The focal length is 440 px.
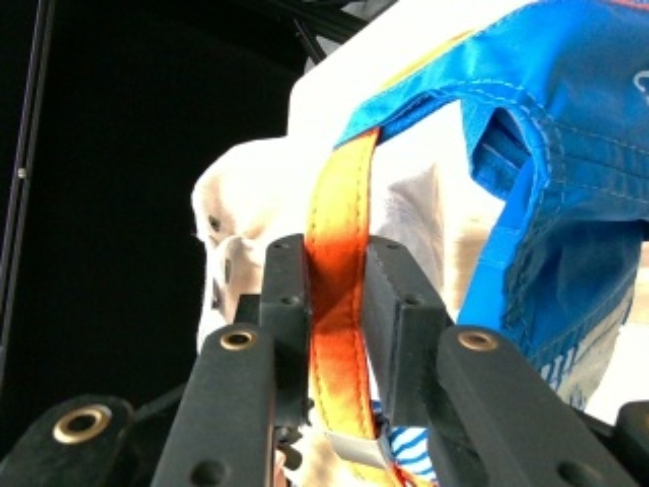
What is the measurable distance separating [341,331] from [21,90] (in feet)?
4.141

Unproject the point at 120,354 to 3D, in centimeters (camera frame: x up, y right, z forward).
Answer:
(-30.1, -55.6, 116.3)

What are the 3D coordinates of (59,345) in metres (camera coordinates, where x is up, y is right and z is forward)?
(-0.263, -0.678, 1.080)

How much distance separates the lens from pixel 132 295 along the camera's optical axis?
1.182 m

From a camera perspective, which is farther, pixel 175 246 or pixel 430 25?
pixel 175 246

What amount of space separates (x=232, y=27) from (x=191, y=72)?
20.3 centimetres

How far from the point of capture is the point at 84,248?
111.5cm

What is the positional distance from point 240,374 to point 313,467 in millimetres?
513

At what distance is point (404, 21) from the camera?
502 millimetres

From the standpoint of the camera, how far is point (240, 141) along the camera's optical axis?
135.4 cm

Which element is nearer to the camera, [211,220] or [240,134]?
[211,220]

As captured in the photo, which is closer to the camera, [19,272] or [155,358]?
[19,272]

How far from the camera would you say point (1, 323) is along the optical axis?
100.6 centimetres

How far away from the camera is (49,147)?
1.074 metres

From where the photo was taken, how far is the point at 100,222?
113.8cm

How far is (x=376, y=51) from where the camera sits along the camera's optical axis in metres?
0.542

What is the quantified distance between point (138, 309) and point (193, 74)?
698mm
